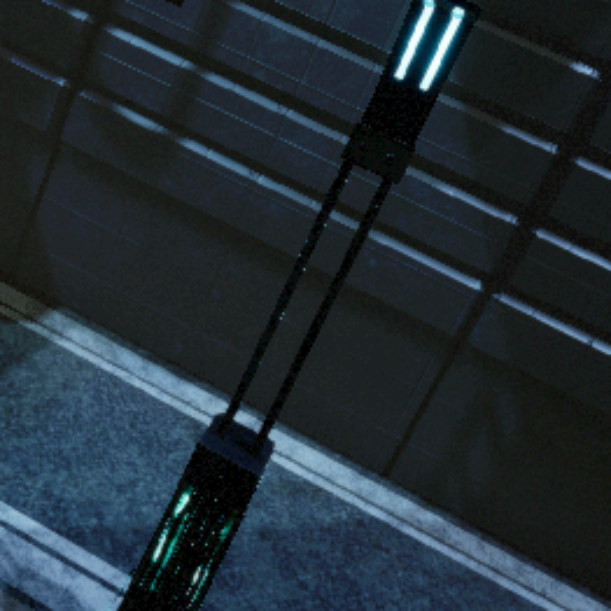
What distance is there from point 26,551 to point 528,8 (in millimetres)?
7715

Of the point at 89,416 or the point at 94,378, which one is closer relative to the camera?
the point at 89,416

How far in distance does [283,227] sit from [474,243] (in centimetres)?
238

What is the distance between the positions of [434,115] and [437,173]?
77 cm

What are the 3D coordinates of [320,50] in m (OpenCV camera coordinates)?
(0.18, -3.13, 8.73)

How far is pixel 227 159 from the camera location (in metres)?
9.46

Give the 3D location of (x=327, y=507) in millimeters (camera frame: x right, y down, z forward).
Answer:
(241, 2369, 9558)

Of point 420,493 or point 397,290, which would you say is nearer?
point 397,290

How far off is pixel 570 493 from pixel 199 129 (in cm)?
666

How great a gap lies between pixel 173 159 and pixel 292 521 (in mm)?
4638

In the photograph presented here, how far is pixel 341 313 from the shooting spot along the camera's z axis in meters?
9.99

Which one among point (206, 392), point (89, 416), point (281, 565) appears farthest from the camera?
point (206, 392)

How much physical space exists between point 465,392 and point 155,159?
505 centimetres

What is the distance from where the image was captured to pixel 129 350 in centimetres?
1058

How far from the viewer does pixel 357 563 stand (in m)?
8.93

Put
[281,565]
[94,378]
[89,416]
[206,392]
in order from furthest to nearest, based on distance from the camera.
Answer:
[206,392] > [94,378] > [89,416] > [281,565]

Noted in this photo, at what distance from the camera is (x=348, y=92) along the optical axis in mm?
8837

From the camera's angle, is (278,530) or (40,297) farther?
(40,297)

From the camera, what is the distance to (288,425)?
1075 centimetres

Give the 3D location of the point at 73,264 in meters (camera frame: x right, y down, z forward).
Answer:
(-3.32, -0.63, 10.51)

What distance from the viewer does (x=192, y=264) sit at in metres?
10.2

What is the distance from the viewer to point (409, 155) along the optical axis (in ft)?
14.4

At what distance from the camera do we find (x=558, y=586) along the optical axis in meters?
10.3
